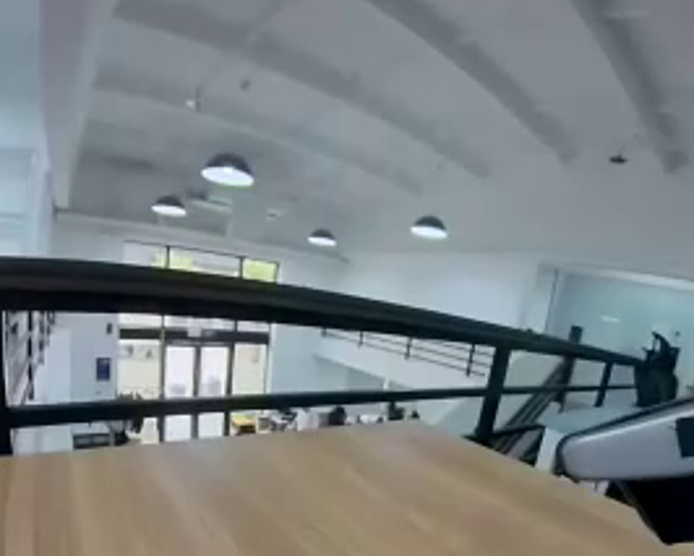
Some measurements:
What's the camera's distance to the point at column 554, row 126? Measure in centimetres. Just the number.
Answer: 325.2
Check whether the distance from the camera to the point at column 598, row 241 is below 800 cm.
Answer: Yes
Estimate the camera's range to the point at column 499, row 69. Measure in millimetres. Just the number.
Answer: 2798
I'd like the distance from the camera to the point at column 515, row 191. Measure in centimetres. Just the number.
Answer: 425.3
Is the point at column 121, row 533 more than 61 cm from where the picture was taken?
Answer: No
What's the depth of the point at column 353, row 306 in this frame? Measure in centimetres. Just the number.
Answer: 86.0
